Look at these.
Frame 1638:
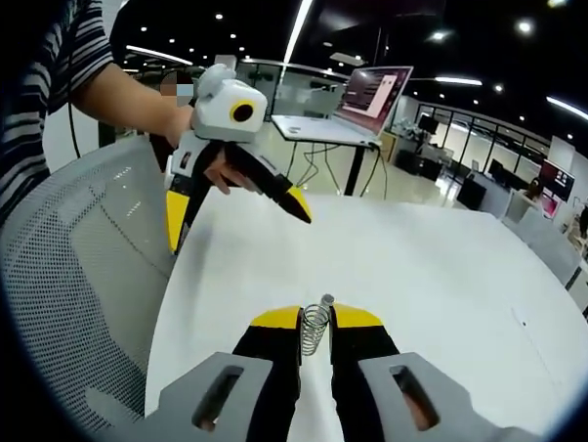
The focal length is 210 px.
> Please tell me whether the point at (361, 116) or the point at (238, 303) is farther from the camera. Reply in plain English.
The point at (361, 116) is farther.
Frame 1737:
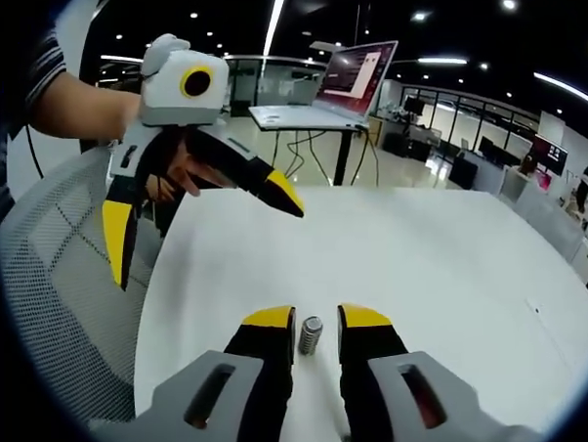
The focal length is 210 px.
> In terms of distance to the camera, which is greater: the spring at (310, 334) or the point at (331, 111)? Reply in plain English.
The point at (331, 111) is the more distant one.
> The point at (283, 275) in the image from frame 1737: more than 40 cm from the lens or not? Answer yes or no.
no
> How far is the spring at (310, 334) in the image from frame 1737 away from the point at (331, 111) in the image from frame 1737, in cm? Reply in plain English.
approx 60.2 cm
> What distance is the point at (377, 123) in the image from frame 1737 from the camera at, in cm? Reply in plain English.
Estimated at 396.8 cm.
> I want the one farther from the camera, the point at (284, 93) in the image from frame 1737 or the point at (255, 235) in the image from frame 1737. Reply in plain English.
The farther one is the point at (284, 93) in the image from frame 1737.
